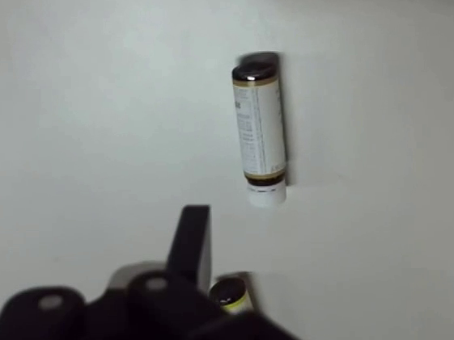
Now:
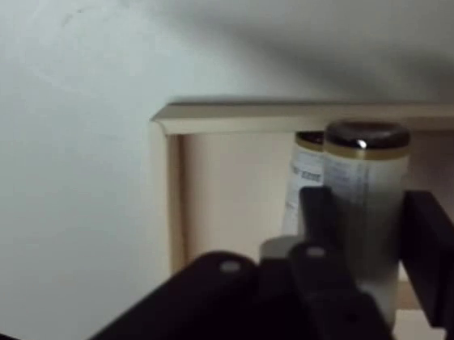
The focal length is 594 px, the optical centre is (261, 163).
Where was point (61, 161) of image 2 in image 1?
[415, 309]
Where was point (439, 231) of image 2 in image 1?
on the gripper
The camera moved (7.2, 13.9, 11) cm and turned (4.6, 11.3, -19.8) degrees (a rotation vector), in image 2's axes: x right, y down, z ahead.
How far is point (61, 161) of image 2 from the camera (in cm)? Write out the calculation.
Same point in image 1: (415, 309)
Lens distortion: small
With the camera's turn undone = (415, 309) rotated by (-4.6, -11.3, 19.8) degrees = (233, 380)
Parallax in y = 380 − 161 = 219 px
Pixels from centre = 380 − 163 = 217 px
Depth = (focal length × move down − pixels from centre × move ahead) / parallax = (594 × 13.9 − 217 × 11) / 219 = (8256.6 − 2387) / 219 = 5869.6 / 219 = 26.8 cm
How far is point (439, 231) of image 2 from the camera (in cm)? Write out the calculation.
Same point in image 1: it moves with the camera, so can't triangulate
Depth ≈ 14.2 cm
